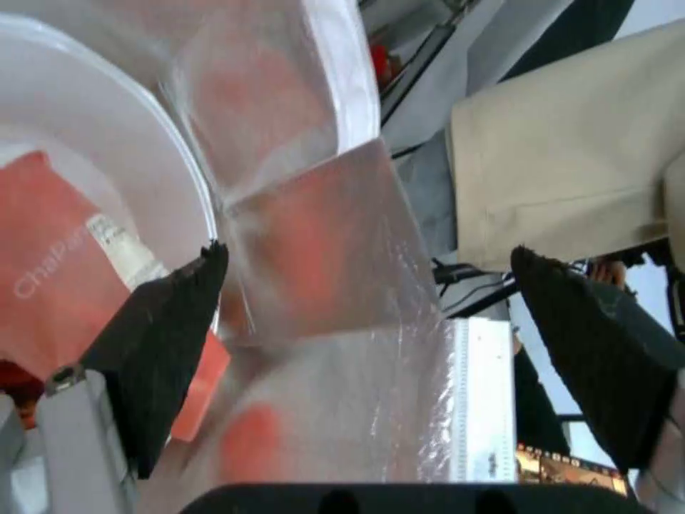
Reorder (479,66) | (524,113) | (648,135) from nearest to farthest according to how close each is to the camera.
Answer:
1. (648,135)
2. (524,113)
3. (479,66)

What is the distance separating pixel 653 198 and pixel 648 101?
13.2cm

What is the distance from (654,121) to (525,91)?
8.96 inches

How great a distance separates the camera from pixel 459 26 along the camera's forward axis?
2.451 metres

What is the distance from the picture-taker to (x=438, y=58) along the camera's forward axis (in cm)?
255.9

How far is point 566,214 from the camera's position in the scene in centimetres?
71.2

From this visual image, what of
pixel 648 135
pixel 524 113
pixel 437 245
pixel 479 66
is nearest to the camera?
pixel 648 135

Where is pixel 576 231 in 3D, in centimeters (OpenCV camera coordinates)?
(48.7, -4.0, 72.3)

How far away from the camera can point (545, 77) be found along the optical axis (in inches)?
28.89

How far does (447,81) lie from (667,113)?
212.6 centimetres

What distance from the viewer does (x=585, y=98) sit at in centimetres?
68.0

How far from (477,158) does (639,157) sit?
0.286m

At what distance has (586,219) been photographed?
70.1 centimetres

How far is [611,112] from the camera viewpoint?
2.141 ft

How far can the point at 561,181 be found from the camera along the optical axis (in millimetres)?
702

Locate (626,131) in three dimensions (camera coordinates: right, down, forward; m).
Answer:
(0.523, -0.175, 0.637)

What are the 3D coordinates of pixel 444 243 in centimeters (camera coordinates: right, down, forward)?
(26.1, -2.8, 90.1)

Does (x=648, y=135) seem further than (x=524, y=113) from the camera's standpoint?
No

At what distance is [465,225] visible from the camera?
816 millimetres

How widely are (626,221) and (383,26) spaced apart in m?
1.794

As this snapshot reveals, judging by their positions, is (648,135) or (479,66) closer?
(648,135)

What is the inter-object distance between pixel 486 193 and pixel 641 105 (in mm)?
285
